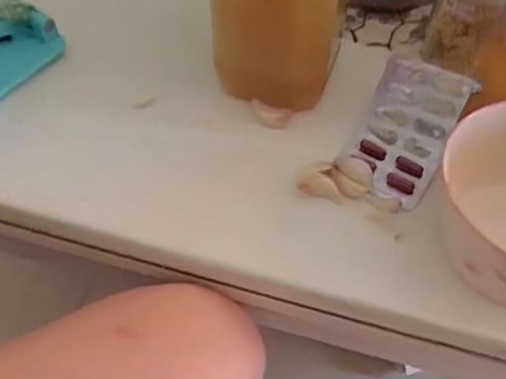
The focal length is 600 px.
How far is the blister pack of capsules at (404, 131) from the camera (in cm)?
37.7
